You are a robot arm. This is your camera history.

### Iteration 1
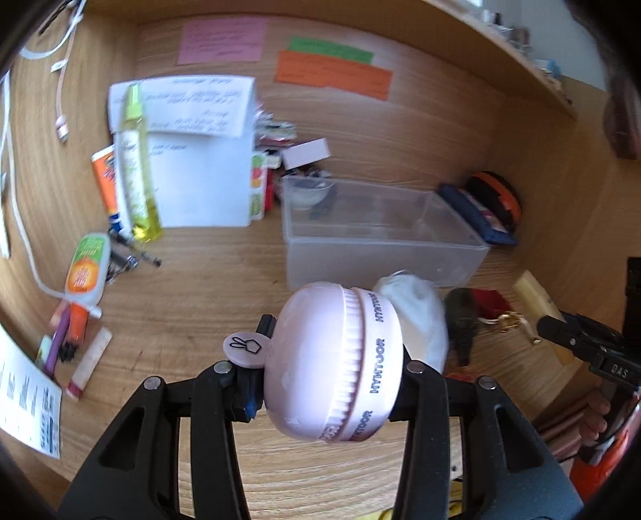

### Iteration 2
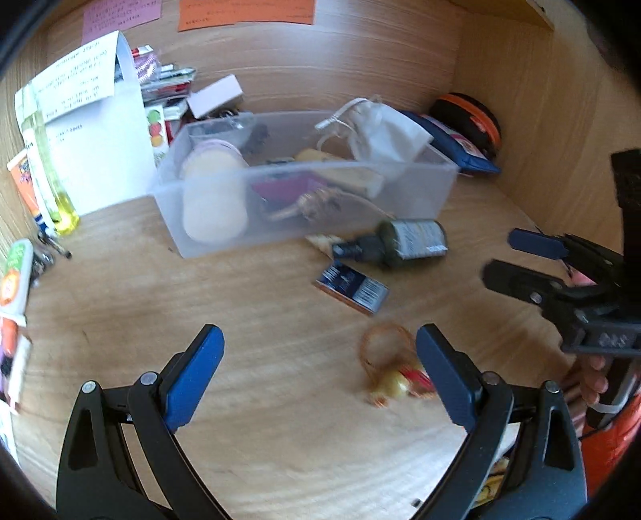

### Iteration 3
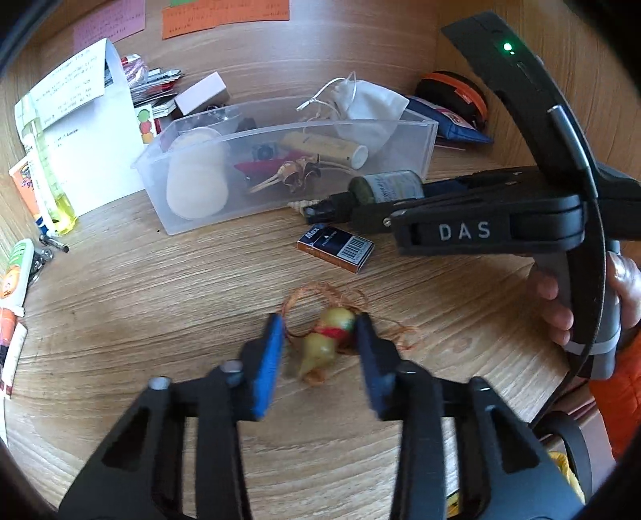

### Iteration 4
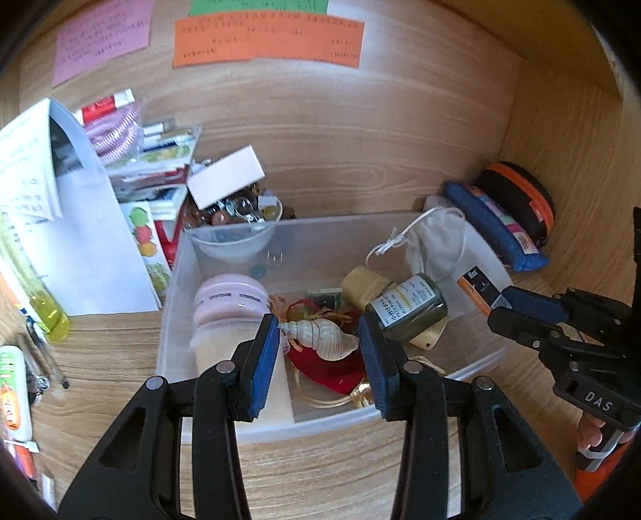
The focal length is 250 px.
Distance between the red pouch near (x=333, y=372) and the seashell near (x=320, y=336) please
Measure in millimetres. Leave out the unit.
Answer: 59
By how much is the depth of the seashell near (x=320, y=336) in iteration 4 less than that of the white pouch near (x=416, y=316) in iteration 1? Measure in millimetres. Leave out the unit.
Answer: 78
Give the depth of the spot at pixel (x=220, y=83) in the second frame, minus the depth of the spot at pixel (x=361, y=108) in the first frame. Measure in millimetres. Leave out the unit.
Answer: -147
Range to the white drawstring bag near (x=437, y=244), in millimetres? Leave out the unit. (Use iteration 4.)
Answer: 187
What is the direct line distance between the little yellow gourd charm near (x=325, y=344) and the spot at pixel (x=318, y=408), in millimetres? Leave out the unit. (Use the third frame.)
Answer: 31
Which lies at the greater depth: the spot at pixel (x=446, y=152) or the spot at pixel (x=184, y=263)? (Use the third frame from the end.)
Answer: spot at pixel (x=446, y=152)
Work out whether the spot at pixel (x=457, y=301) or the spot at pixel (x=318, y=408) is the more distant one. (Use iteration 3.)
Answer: spot at pixel (x=457, y=301)
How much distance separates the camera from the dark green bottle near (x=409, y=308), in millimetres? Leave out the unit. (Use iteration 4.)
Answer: 157
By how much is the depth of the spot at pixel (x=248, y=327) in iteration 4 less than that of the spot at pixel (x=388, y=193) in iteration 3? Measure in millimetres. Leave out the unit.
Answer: 30
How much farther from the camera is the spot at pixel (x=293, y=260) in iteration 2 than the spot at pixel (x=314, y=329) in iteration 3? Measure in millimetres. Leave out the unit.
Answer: 86
